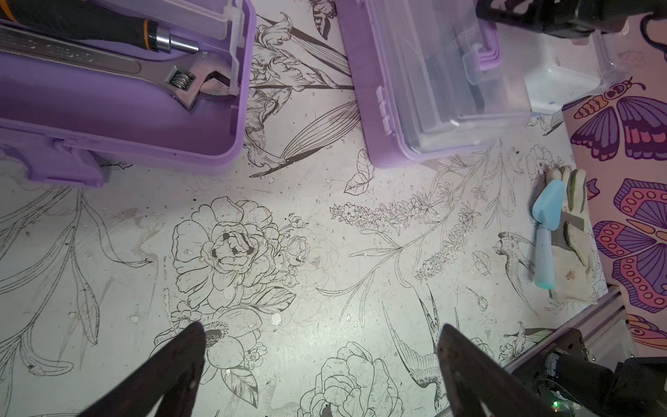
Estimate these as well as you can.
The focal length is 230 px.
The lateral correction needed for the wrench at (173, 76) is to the left.
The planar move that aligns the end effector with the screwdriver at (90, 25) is 0.200 metres to the left and 0.127 metres up.
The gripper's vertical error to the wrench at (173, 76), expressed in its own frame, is 0.090 metres up.
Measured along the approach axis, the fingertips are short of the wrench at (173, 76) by 0.211 metres.
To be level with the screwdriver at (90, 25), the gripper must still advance 0.182 metres.
